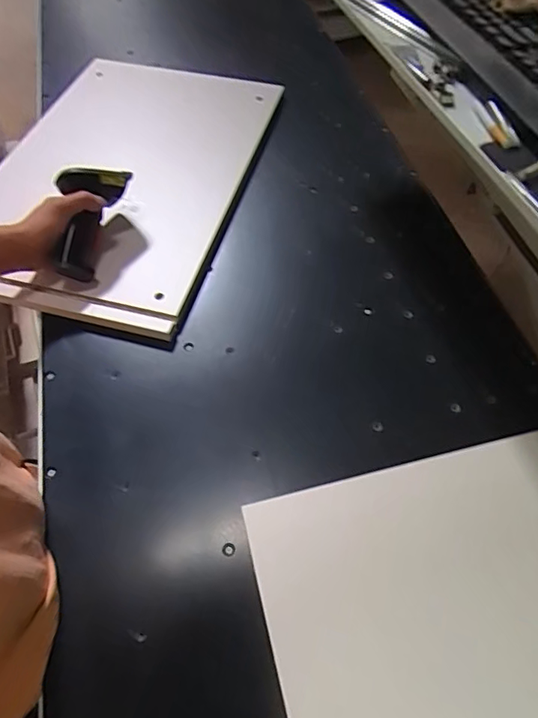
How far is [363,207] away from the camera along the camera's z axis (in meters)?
0.798

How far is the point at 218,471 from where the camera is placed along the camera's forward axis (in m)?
0.536

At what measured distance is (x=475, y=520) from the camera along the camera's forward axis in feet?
1.668

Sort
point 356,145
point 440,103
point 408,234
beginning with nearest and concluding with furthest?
point 440,103 → point 408,234 → point 356,145

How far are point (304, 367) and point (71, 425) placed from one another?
286 mm

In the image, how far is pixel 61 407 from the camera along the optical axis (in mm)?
580

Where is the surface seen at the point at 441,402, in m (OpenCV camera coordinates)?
(0.205, 0.052, 0.584)

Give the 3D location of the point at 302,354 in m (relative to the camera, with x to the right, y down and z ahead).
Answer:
(0.043, -0.005, 0.630)

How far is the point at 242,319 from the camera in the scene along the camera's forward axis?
664 millimetres

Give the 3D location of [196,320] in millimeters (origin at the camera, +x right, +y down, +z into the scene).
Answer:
(-97, -52, 661)

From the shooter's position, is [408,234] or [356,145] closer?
[408,234]

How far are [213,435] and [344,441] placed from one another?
15.0 centimetres

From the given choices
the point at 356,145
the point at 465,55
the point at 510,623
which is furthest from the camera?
the point at 356,145

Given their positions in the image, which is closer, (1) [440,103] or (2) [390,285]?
(1) [440,103]

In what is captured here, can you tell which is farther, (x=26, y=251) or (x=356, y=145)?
(x=356, y=145)

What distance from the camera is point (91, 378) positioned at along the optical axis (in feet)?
2.000

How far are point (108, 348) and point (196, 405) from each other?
0.142 m

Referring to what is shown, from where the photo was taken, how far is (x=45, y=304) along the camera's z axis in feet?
2.145

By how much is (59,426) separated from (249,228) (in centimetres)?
42.2

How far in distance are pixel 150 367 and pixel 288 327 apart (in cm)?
18.6

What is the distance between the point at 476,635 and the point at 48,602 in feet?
1.333

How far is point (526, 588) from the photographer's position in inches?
18.96

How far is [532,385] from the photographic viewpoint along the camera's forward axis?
0.588 m
